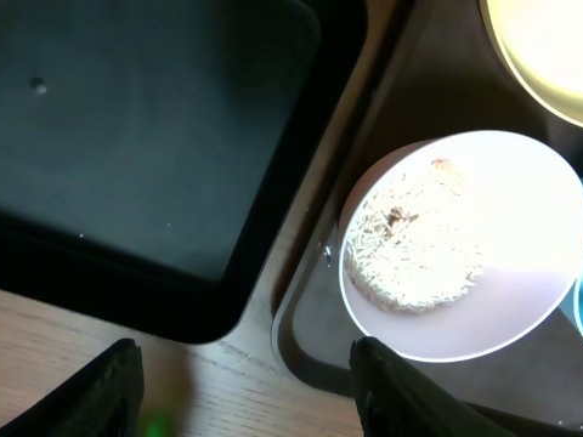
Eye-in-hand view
**Question:** Looking at the gripper, is the brown tray at pixel (450,91) off to its left or its right?
**Answer:** Right.

**Question:** In which direction and by how much should the end effector translate sideways to align with the white bowl at pixel (530,196)? Measure in centimetres.
**Answer:** 15.0 centimeters to the right.

**Question:** Should the TCP slide left or right to align with the black tray at pixel (92,194)?
**Answer:** Left.

**Question:** Depth estimate for the black tray at pixel (92,194), please. Measure in centimetres.
**Answer:** Approximately 21.8 centimeters.

**Question:** Work out how far the brown tray at pixel (450,91) is from the camera's viewpoint. Measure in centimetres.
**Answer:** Approximately 20.6 centimeters.

